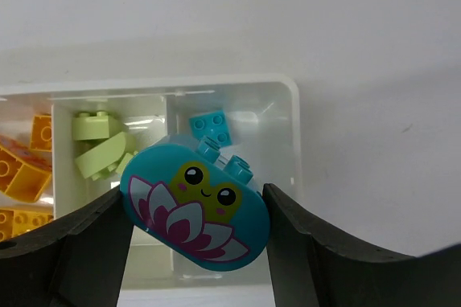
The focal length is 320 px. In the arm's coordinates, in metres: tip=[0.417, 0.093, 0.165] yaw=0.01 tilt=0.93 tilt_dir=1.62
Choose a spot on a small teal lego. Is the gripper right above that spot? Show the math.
Small teal lego: pixel (210, 125)
Where the gripper would land: (198, 190)
Offset right in the image ≈ -0.003 m
Offset up in the image ≈ 0.047 m
Image right, in the arm's axes = (cos(yaw), sin(yaw)) = (cos(0.01), sin(0.01)) = (1.000, 0.010)
Image up, in the arm's axes = (-sin(yaw), cos(yaw)) = (-0.010, 1.000)
Move = offset right · image right + offset up · image up = -0.003 · (1.000, 0.010) + 0.047 · (-0.010, 1.000) = (-0.003, 0.047) m
Goal = tip + move = (0.417, 0.093) + (-0.003, 0.047) = (0.414, 0.140) m
Length of the move = √((-0.003)² + 0.047²) = 0.047 m
Lined up (within 0.02 m)? 0.047 ≥ 0.02, so no
